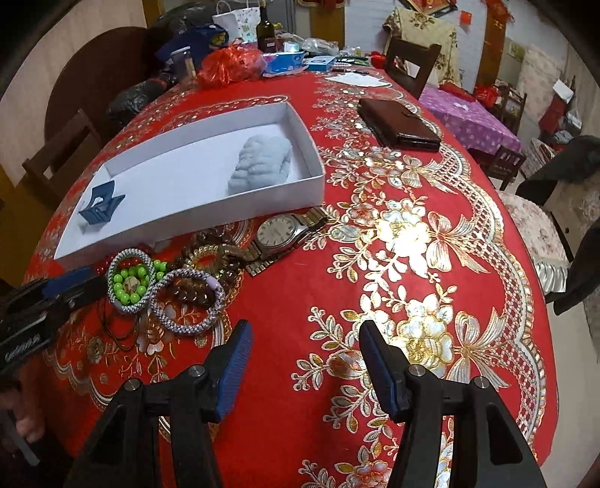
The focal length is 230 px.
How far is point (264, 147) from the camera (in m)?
0.194
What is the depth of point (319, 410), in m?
0.122
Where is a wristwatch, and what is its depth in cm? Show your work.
Position in the image: (282, 232)
Endpoints: (244, 260), (317, 206)
Size in pixels = √((317 − 244)² + (260 − 206)²) = 91 px
Physical size ≈ 7.5 cm
Depth = focal length × physical size / size in pixels = 230 × 7.5 / 91 = 19.0 cm
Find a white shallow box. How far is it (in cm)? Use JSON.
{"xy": [171, 178], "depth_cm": 24.8}
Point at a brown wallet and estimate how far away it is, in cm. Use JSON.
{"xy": [396, 127], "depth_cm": 25.8}
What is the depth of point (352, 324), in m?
0.150
